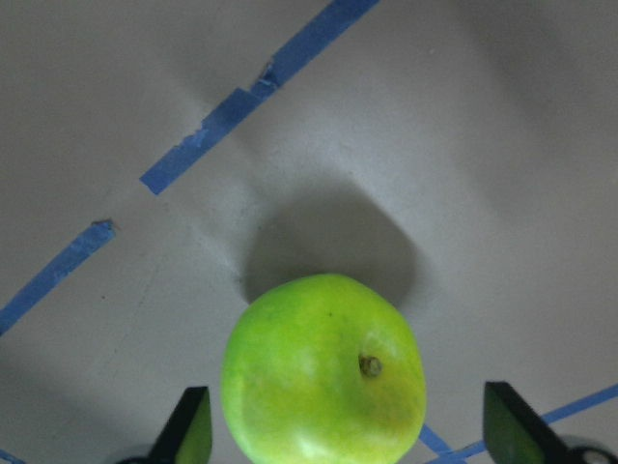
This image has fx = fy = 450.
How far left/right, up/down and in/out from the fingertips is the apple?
Travel 0.8 cm to the left, 0.8 cm up and 0.6 cm back.
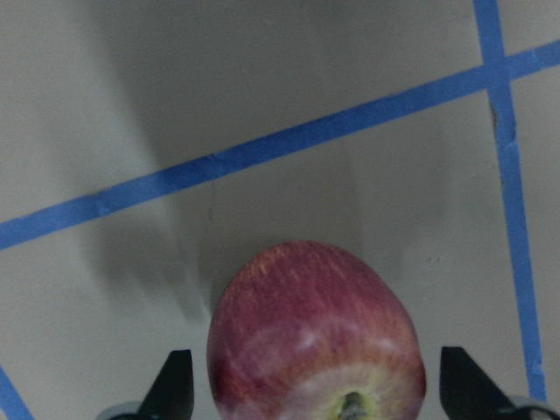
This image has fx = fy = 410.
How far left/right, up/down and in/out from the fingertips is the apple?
Travel 0.3 cm to the left, 2.2 cm up and 3.5 cm back.
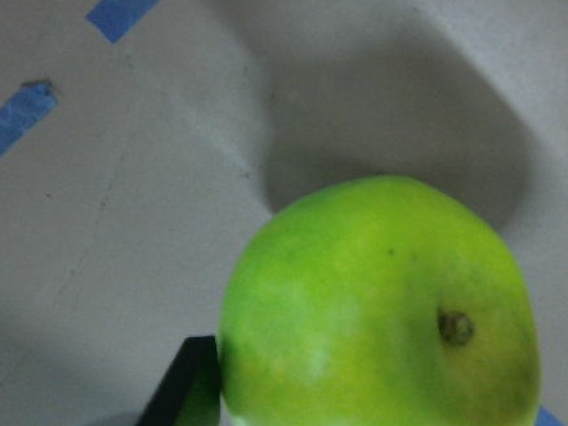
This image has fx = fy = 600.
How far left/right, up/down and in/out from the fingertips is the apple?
Travel 0.7 cm to the left, 1.9 cm up and 2.6 cm back.
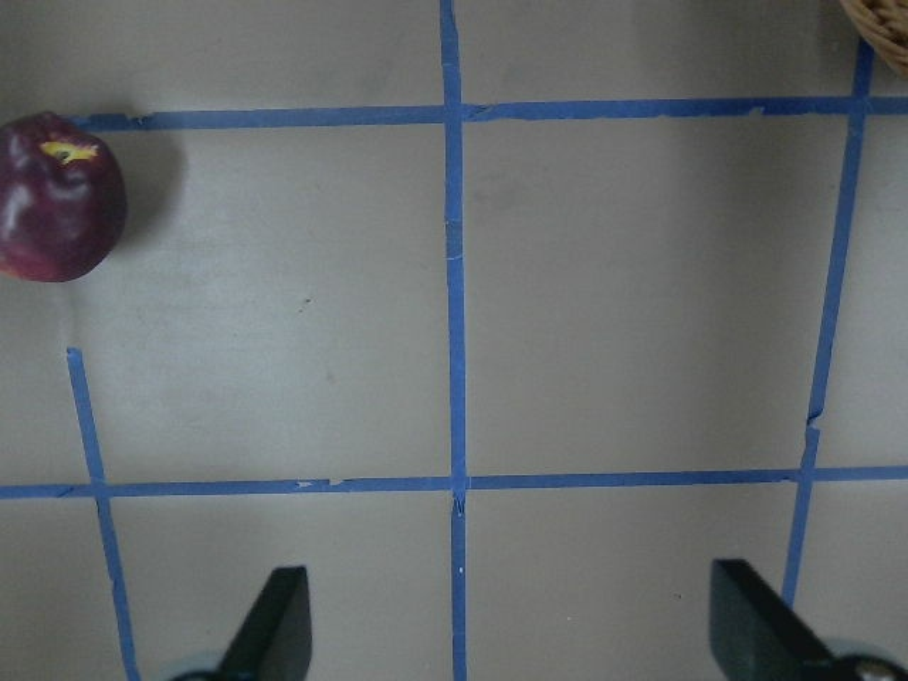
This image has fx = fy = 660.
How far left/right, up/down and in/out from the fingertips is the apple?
Travel 21.7 cm to the left, 12.1 cm up and 19.4 cm forward.
